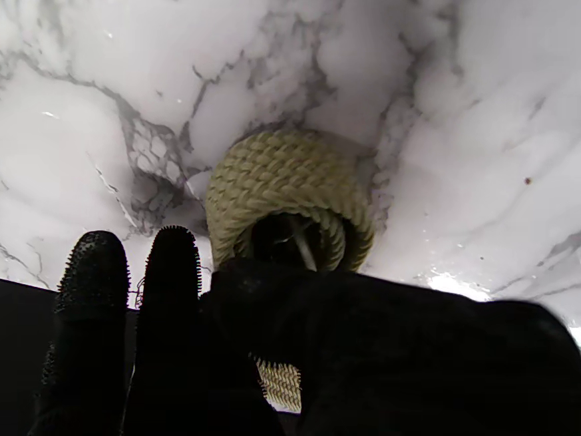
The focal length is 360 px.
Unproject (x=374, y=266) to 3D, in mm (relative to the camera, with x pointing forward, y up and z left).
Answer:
(186, -24, -40)

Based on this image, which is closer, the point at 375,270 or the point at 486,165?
the point at 486,165

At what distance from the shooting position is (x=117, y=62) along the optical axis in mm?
98

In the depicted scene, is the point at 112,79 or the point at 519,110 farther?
the point at 519,110

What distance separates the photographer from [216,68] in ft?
0.339

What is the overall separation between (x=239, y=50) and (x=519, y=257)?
164mm

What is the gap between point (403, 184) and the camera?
144 mm

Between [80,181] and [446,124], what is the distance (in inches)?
5.14

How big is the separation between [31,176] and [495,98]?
0.160m

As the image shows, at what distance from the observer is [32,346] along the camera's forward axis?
0.542 feet

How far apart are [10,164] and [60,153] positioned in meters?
0.021

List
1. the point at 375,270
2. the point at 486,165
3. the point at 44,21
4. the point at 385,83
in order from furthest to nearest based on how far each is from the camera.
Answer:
the point at 375,270 > the point at 486,165 > the point at 385,83 > the point at 44,21

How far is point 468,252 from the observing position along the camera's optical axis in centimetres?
18.2

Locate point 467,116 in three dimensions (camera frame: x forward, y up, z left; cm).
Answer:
(12.4, 3.2, -5.5)

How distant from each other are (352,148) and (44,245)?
14.3 cm

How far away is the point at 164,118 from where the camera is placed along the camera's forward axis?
0.113 metres

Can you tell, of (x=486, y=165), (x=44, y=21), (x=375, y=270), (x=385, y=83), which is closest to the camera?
(x=44, y=21)

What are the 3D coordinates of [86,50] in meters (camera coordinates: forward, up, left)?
(0.095, 0.046, 0.056)

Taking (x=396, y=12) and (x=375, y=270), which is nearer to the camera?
(x=396, y=12)

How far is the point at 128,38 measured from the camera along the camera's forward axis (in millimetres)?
94

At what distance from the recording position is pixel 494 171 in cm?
14.3

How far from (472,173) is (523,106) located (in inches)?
1.09

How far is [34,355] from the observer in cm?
16.3
